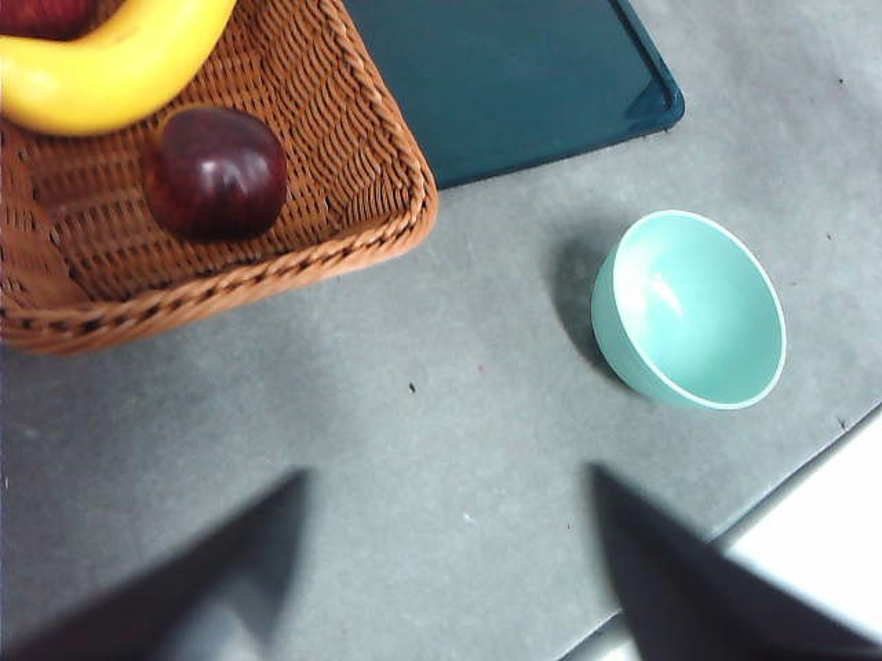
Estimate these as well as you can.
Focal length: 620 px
### Left or right: where is the glossy dark maroon round plum at column 215, row 172 relative to the jaws?
Left for the glossy dark maroon round plum at column 215, row 172.

### What planar nudge makes the fingers point straight at the brown woven wicker basket at column 332, row 256 in cm?
Move 5.3 centimeters left and 0.6 centimeters up.

### Give the up/down error between the gripper's forward axis and the glossy dark maroon round plum at column 215, row 172, measured in the wrist camera view. In cm, please.
About 4.1 centimeters up.

### What forward distance along the approach axis separates the fingertips from the glossy dark maroon round plum at column 215, row 172 in cm?
The glossy dark maroon round plum at column 215, row 172: 16.5 centimeters.

